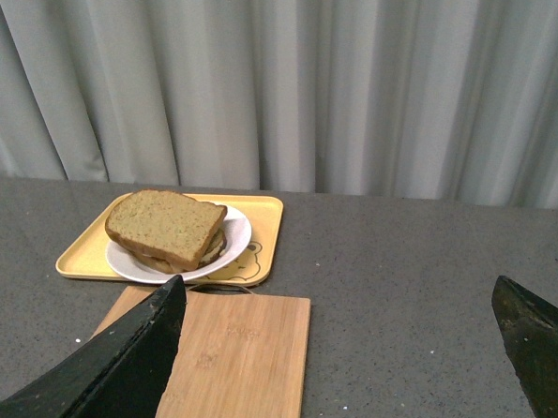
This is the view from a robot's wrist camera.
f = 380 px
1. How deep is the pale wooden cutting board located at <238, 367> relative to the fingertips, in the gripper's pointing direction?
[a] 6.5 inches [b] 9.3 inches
a
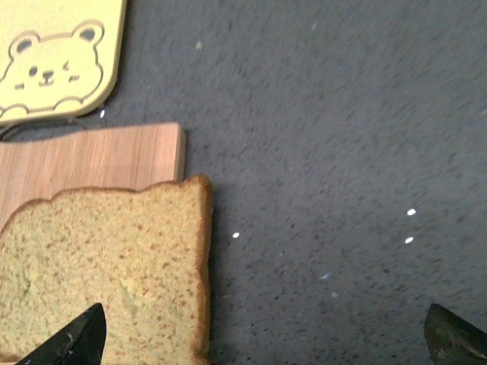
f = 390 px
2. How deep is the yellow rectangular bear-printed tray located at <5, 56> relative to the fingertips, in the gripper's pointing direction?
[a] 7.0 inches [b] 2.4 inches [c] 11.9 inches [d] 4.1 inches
c
